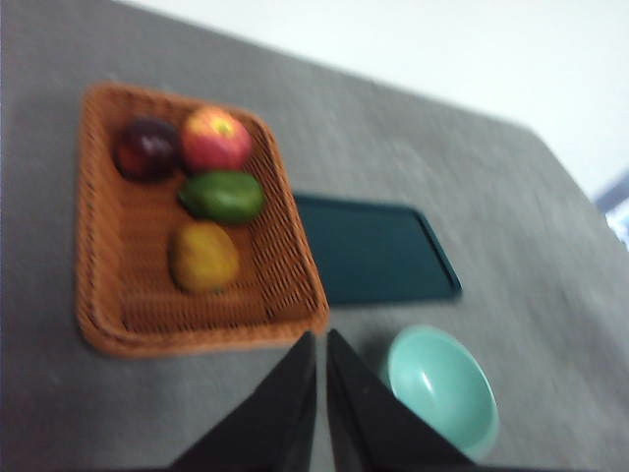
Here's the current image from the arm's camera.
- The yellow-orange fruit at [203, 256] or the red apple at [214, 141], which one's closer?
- I'd say the yellow-orange fruit.
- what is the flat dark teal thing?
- It looks like an empty, shallow tray.
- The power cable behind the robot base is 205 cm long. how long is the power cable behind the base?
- 205 cm
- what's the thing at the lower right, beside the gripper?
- It's a bowl, seen a bit blurry.
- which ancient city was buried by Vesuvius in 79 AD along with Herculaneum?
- Pompeii was buried in that eruption.
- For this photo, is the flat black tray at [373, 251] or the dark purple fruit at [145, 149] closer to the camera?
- I'd say the dark purple fruit.
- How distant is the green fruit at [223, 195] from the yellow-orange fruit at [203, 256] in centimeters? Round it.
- It comes to 8 centimetres.
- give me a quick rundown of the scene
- A gripper is over a grey surface with an orange-brown tray holding four fruit- or vegetable-like items in different colours. A dark teal tray and a mint green bowl sit to the right of it. The image is fairly blurry.
